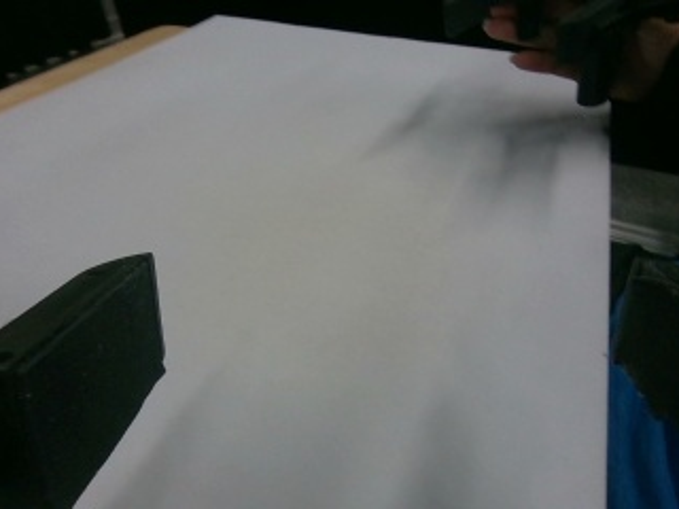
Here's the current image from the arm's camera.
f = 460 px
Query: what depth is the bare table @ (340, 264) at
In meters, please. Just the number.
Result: 0.264
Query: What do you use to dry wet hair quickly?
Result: A hair dryer
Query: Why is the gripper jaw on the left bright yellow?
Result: The gripper jaw on the left is actually black, not yellow.
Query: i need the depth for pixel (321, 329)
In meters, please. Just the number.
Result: 0.229
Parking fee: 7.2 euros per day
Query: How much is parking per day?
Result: Parking costs 7.2 euros per day.
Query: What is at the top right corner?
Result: A hand holding something black
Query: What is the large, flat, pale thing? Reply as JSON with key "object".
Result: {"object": "tabletop"}
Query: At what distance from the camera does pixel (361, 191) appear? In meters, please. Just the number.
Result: 0.318
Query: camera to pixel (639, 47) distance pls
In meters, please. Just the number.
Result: 0.342
